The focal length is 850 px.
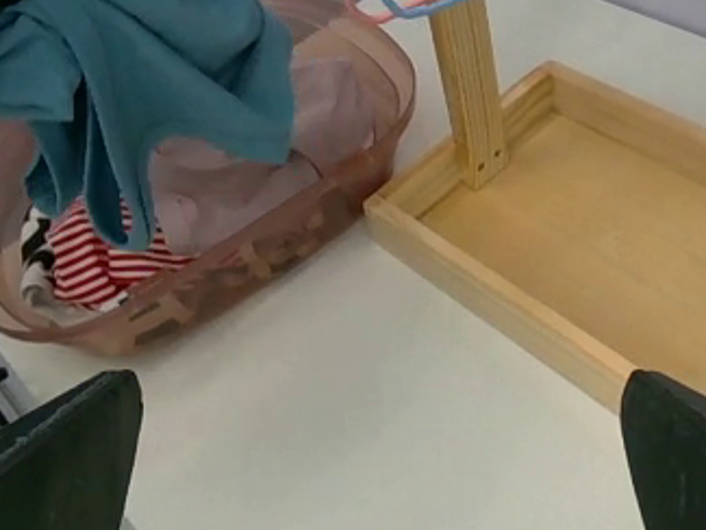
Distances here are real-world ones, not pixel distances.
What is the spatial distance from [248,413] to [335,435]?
0.077m

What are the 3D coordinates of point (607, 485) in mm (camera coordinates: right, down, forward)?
(173, 150, 568)

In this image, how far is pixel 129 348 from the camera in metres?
0.709

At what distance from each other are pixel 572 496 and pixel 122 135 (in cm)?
37.6

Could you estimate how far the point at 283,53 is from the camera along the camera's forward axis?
23.18 inches

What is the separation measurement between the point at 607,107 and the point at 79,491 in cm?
71.0

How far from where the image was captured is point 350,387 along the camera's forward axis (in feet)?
2.193

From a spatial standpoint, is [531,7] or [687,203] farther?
[531,7]

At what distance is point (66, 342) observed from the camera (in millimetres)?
679

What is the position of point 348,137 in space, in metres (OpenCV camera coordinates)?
(-0.003, -0.111, 0.746)

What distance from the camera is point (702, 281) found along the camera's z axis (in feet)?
2.136

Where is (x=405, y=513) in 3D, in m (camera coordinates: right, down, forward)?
(0.037, 0.173, 0.589)

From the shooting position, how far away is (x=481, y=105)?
71.5 centimetres

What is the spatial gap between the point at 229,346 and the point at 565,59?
452 millimetres

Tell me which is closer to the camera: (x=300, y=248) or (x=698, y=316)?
(x=698, y=316)

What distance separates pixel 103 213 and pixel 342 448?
242 mm

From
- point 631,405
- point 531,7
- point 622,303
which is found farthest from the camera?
point 531,7

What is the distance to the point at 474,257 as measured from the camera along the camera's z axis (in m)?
0.722

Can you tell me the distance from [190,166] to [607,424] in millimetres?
386

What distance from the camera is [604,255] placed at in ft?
2.261

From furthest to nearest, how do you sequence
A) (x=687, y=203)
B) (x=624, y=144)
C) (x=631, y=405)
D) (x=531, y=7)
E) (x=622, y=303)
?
(x=531, y=7), (x=624, y=144), (x=687, y=203), (x=622, y=303), (x=631, y=405)

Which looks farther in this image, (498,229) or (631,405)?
(498,229)

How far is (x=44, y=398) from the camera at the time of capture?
73.5 centimetres
